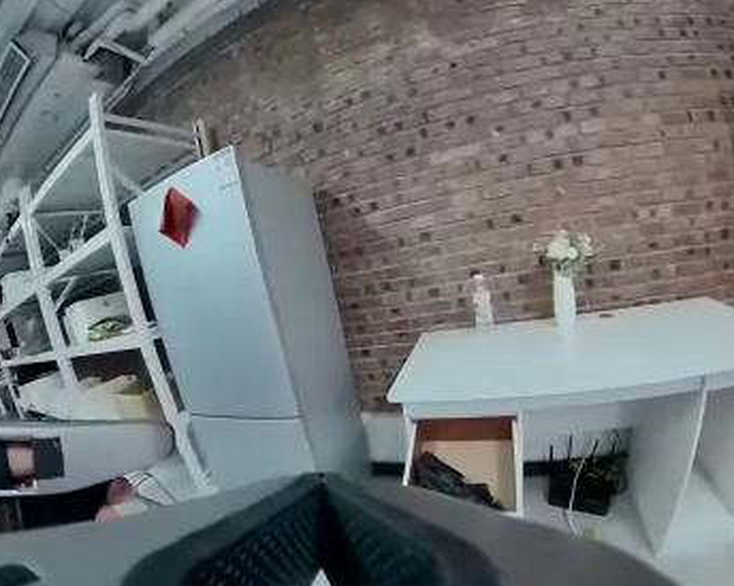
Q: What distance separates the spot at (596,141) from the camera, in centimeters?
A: 104
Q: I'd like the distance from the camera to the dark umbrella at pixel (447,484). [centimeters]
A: 76
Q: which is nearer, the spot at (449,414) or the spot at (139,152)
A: spot at (449,414)
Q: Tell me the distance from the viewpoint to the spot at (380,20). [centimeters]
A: 115
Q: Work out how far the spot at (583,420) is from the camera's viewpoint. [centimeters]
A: 111
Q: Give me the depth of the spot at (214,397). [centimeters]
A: 98
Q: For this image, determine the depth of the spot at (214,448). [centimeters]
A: 104
